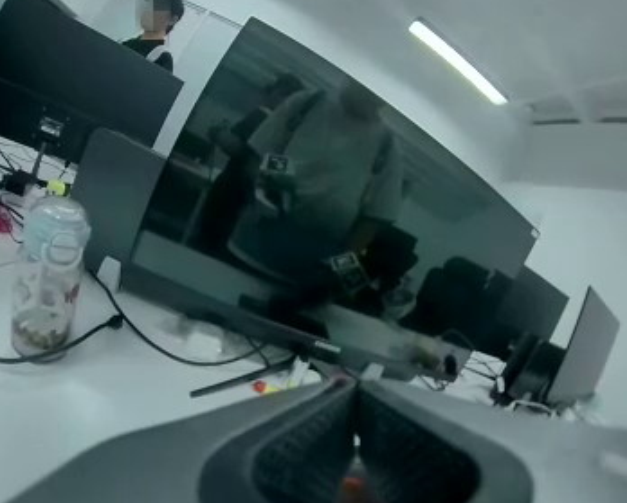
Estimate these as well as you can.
<question>Tell me how far into the scene pixel (197, 287) sits, measured from the camera. Use inches. Digits only.</question>
<answer>14.1</answer>
<question>Can you tell how far pixel (224, 202) is from the camera, in inches? Digits only.</question>
<answer>13.2</answer>
<question>From where the camera stands, is pixel (260, 339) or pixel (258, 307) closer?</question>
<answer>pixel (258, 307)</answer>
<question>How far back from the lens is pixel (215, 301), in inches? Digits only.</question>
<answer>14.5</answer>
